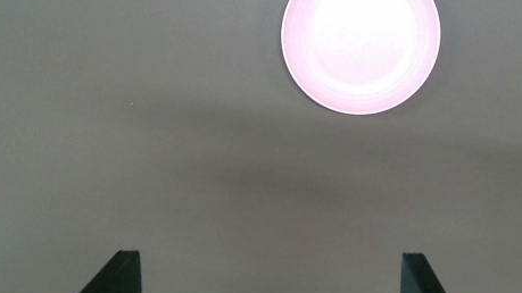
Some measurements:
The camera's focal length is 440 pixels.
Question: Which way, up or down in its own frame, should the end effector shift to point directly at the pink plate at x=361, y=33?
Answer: Up.

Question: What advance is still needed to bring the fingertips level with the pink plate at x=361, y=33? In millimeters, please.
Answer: 412 mm.

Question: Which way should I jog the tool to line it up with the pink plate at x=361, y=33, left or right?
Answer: Right.

